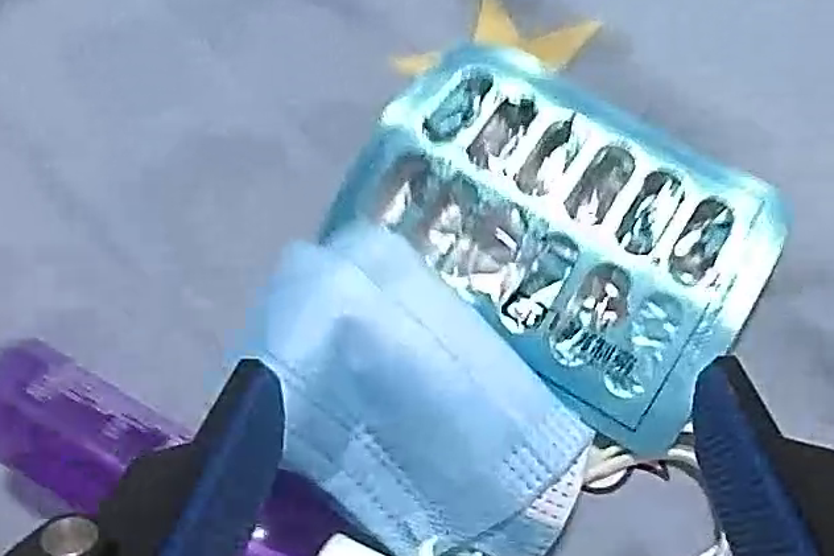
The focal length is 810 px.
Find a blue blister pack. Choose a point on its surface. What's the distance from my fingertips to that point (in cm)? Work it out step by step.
Where the fingertips would meet: at (494, 404), depth ≈ 12.9 cm
Blue blister pack: at (562, 242), depth ≈ 18.1 cm
Forward = object depth - fingertip depth = 18.1 - 12.9 = 5.2 cm
Right of the fingertips ≈ 1.6 cm
Down from the fingertips ≈ -2.3 cm
Distance = √(forward² + right² + down²) = √(5.2² + 1.6² + (-2.3)²) = 5.9 cm
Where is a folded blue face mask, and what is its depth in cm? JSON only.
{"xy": [407, 383], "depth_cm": 15.4}
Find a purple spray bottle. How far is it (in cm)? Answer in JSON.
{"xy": [74, 412], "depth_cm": 15.7}
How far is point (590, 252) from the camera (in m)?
0.179
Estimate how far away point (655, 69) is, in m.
0.203
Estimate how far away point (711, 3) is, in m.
0.211
